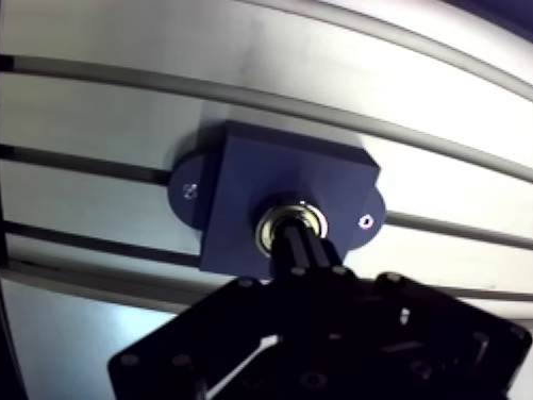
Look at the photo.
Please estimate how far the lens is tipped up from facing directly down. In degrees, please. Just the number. 29
